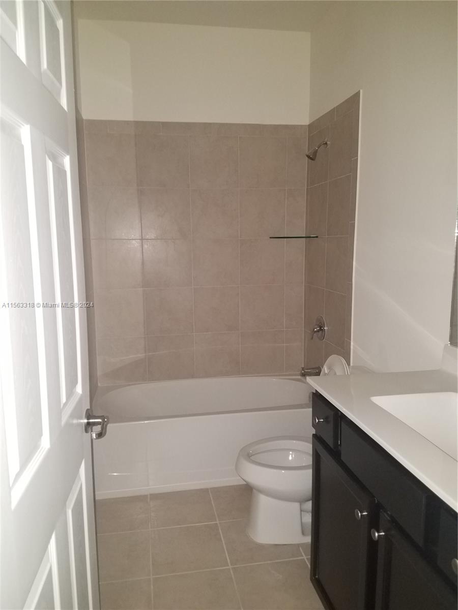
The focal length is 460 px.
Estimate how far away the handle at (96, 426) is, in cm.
121.0
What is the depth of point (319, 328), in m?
3.018
